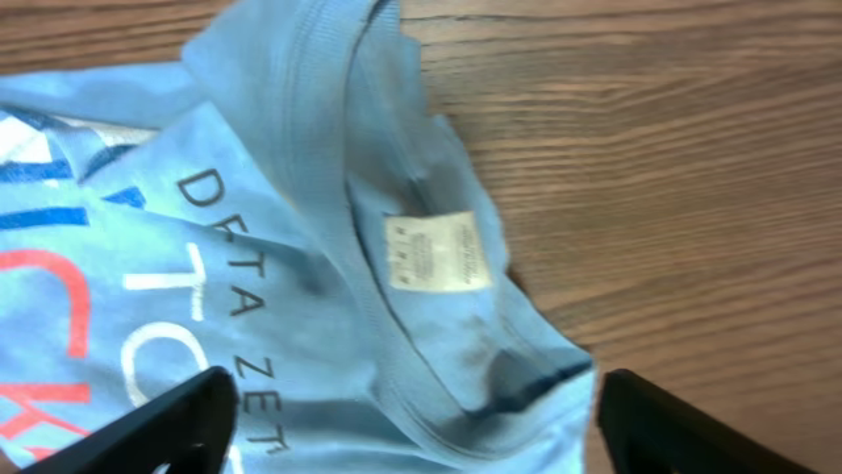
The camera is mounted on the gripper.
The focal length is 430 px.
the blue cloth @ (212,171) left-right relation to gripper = left
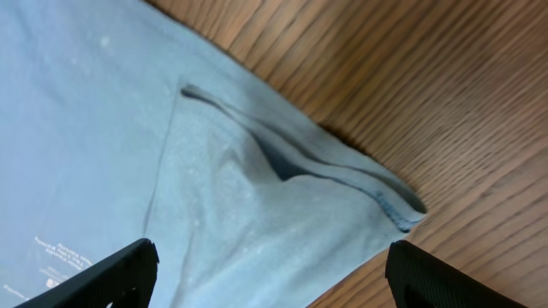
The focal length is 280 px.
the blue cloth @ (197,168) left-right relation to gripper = left
